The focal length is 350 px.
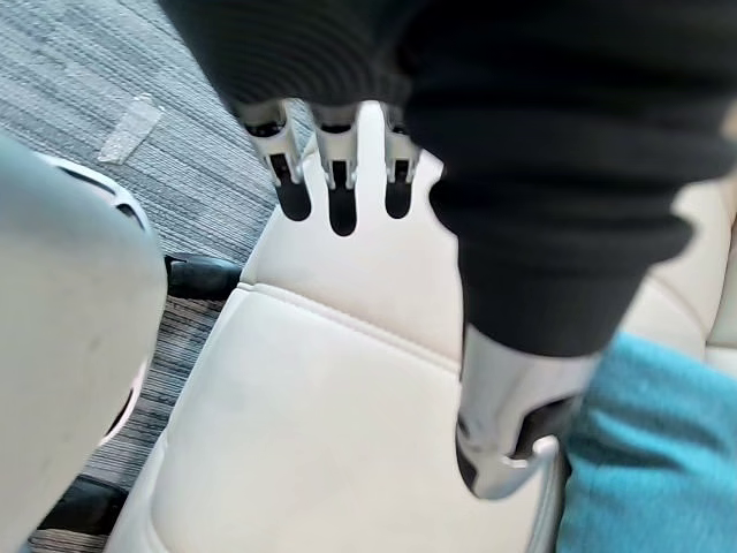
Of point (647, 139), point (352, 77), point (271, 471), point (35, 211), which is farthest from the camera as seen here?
point (271, 471)

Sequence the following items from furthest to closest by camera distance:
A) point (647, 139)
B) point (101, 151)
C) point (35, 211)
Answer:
point (101, 151)
point (35, 211)
point (647, 139)

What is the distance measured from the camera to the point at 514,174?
0.164 feet

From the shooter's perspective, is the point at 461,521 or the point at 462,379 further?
the point at 461,521

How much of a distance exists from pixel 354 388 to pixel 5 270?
0.182 metres

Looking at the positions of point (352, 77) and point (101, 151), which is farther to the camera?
point (101, 151)

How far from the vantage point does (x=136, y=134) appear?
0.530 meters

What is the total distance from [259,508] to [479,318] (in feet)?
0.724

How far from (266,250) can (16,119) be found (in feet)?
1.586

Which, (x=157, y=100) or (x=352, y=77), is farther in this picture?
(x=157, y=100)

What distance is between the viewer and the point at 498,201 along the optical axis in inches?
2.04

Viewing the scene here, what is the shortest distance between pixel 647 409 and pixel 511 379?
0.937 ft

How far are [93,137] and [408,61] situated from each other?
644 millimetres

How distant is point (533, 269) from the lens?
0.053 m

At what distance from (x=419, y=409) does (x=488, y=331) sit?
7.70 inches

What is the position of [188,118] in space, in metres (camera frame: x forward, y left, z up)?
(0.559, 0.304, 0.269)

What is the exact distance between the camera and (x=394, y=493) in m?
0.231

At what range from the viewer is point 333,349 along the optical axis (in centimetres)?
23.8

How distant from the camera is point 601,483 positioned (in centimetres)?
28.5

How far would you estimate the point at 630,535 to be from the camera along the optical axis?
0.853 feet

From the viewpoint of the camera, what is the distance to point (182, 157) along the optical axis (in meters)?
0.554

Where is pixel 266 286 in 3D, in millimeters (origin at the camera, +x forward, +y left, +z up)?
(273, 88, 0)

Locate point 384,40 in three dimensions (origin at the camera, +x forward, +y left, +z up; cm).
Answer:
(5.4, -0.1, 3.8)
